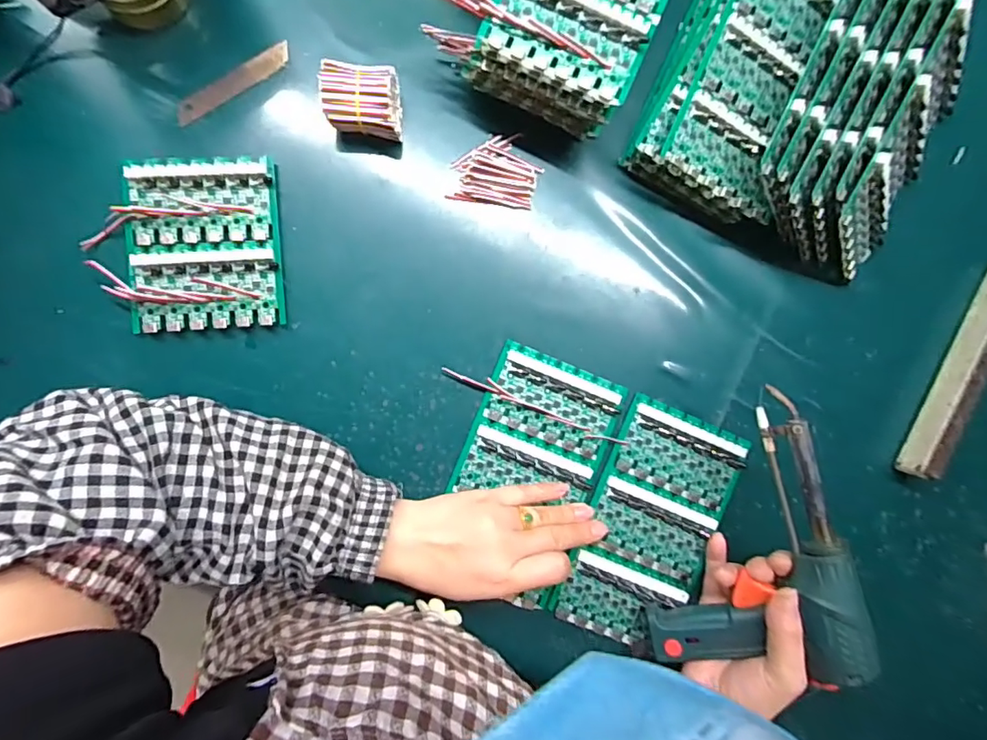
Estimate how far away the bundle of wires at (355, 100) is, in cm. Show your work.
Opposite edges: (320, 101), (401, 101)
Physical size ≈ 6.1 cm
Size in the image = 401 − 320 = 81 px
Focal length ≈ 510 px
Distance from the camera = focal length × physical size / size in the image = 510 × 6.1 / 81 = 38.4 cm
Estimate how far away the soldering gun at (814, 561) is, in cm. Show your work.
Opposite edges: (766, 385), (861, 685)
Physical size ≈ 22.0 cm
Size in the image = √((861 − 766)² + (685 − 385)²) = 315 px
Distance from the camera = focal length × physical size / size in the image = 510 × 22.0 / 315 = 35.6 cm
